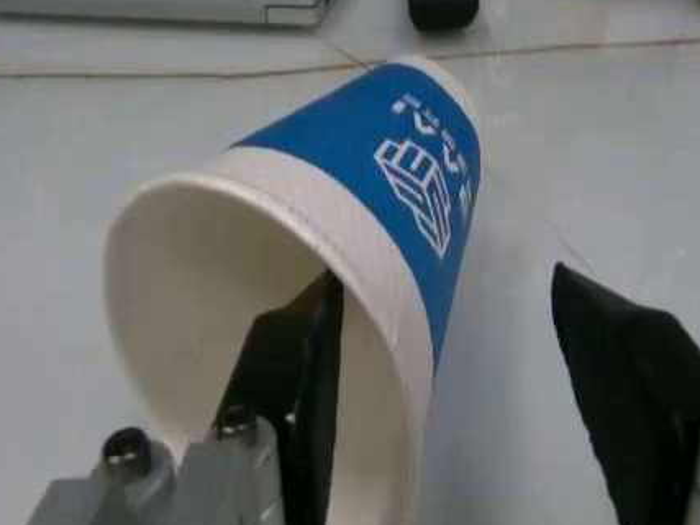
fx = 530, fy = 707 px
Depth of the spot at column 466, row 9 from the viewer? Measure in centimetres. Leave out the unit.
33.8

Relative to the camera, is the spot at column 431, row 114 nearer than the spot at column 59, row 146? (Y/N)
Y

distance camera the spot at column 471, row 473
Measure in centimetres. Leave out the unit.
15.6

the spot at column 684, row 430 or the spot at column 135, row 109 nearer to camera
spot at column 684, row 430

